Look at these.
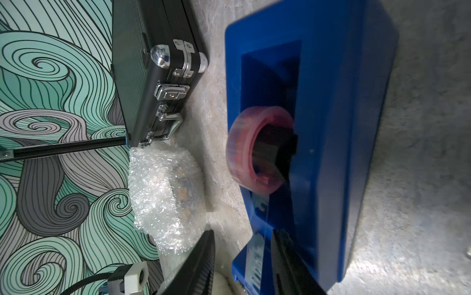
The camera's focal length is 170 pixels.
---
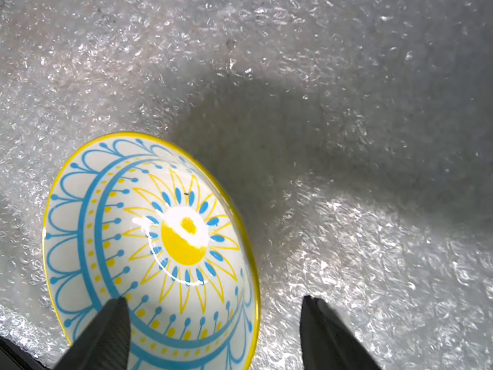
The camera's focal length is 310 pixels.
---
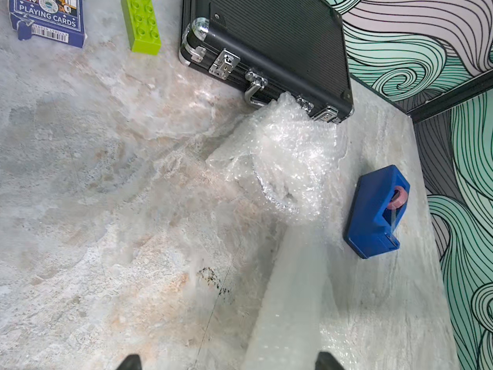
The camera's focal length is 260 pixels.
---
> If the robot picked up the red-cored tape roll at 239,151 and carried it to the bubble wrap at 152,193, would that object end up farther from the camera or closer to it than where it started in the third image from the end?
farther
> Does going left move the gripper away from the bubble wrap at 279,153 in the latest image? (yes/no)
yes
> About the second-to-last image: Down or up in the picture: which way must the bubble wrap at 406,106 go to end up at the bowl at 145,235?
down
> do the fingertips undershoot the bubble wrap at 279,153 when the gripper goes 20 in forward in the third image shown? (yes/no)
no
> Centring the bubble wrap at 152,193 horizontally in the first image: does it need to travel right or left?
right
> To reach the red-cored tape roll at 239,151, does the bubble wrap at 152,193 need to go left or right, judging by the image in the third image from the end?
right
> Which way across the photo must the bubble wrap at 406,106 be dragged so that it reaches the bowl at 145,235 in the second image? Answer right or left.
left
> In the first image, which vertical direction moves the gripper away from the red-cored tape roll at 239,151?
down
